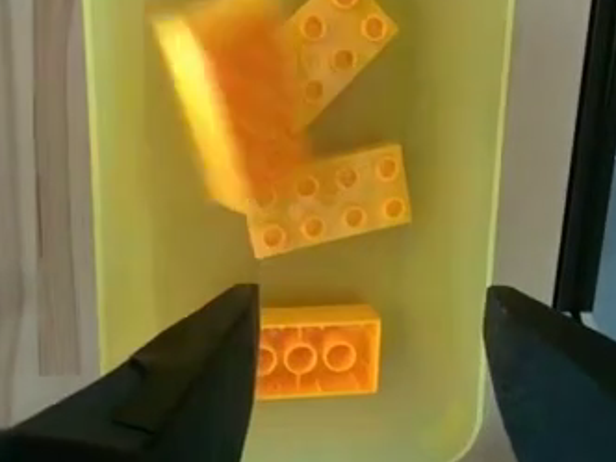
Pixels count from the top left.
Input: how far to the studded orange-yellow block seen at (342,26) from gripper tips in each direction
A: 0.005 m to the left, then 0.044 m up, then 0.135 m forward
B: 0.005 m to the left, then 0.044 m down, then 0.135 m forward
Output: A
